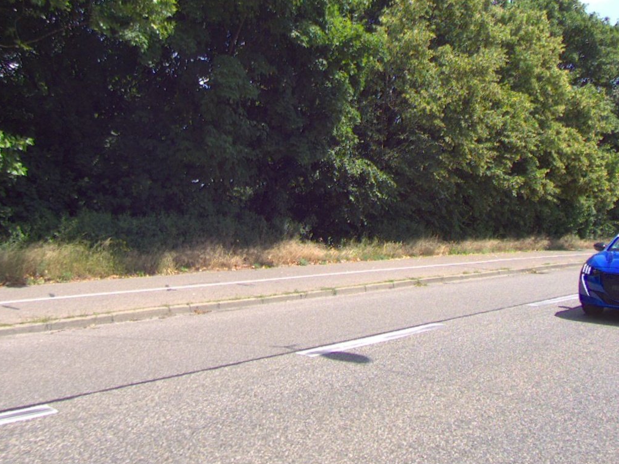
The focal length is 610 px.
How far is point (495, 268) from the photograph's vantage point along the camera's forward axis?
17514 millimetres

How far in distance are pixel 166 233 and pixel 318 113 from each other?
5.06 m

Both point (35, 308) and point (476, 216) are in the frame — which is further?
point (476, 216)

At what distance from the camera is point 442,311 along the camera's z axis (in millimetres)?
9998

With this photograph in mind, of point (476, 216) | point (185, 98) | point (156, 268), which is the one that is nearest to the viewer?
point (156, 268)

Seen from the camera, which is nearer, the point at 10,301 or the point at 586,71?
the point at 10,301

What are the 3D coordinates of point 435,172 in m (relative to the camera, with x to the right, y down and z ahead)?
(3.99, -1.85, 20.40)

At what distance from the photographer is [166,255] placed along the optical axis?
1342 centimetres

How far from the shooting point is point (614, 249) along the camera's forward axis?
10.5 m

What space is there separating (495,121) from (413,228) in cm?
442

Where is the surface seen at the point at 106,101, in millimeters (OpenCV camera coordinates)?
(-5656, -3516, 16260)

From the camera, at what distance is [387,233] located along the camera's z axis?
68.9ft

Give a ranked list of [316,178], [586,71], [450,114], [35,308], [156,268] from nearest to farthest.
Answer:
[35,308], [156,268], [316,178], [450,114], [586,71]

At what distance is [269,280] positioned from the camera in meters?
12.6

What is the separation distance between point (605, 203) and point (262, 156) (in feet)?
65.0

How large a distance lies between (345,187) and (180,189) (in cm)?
534

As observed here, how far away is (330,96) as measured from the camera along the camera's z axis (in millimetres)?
15423

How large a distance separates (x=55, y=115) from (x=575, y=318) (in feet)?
40.6

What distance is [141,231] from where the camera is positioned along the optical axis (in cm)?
1416

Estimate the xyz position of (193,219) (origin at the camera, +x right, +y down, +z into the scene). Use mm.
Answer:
(-2968, -302, 15206)

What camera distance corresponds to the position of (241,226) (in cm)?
1632

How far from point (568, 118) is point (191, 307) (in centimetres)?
2408
